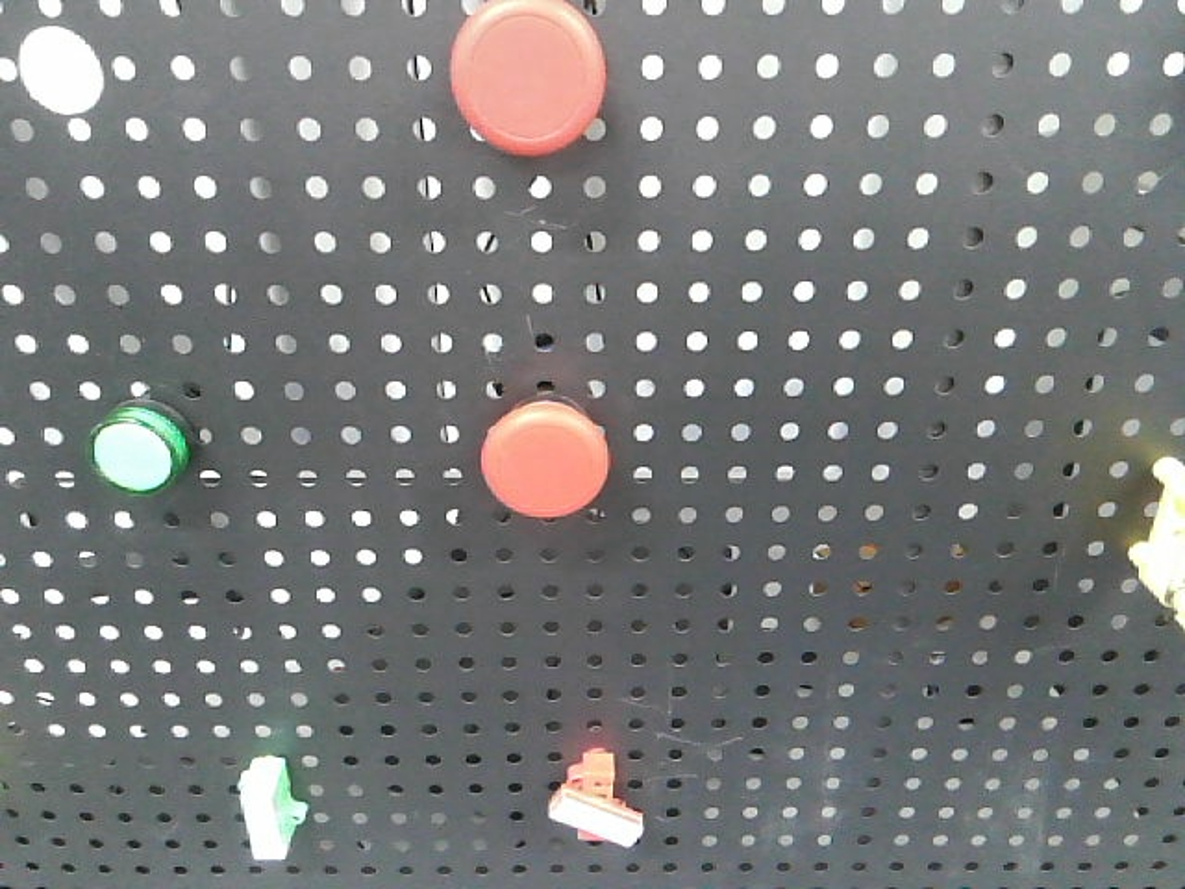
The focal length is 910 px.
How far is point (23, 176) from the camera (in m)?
0.258
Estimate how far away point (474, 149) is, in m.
0.257
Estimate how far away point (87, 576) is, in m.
0.319
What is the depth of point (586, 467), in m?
0.275
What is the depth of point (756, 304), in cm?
27.6
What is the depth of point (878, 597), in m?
0.327
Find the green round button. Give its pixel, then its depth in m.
(130, 449), 0.283 m
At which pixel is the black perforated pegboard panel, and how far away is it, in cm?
(869, 315), 28.0 cm
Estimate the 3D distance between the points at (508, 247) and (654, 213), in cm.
4.4
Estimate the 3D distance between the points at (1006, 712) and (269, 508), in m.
0.283
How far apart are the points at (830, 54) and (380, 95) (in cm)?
12.4
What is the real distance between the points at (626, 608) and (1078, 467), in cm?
16.0
